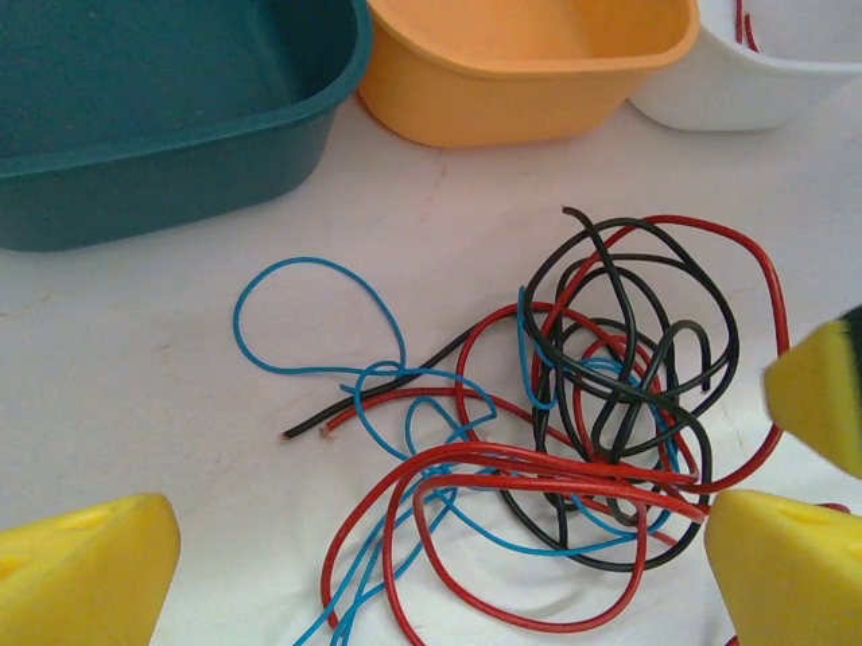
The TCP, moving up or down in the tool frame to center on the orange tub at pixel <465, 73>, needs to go 7.1 centimetres up.
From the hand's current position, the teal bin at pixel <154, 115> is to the left.
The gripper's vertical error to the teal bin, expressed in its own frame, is 5.5 centimetres up.
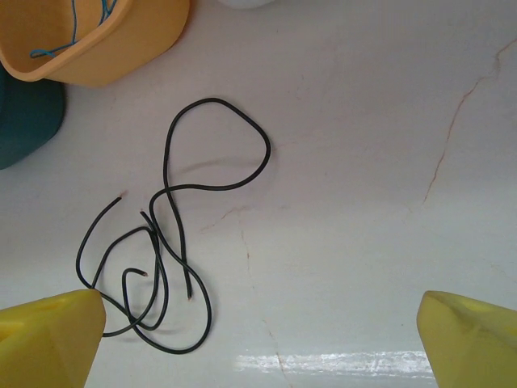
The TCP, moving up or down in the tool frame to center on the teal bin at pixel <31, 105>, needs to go 1.8 centimetres up.
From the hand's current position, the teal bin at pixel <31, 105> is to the left.
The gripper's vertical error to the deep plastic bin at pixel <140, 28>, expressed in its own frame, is 7.6 centimetres up.
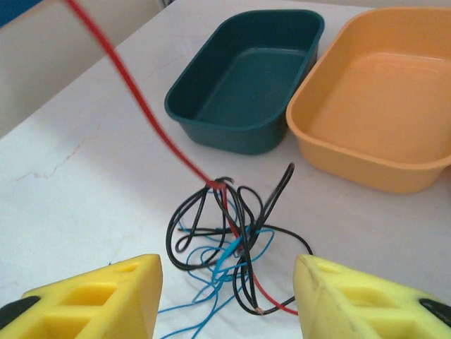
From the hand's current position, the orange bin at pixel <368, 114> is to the right.
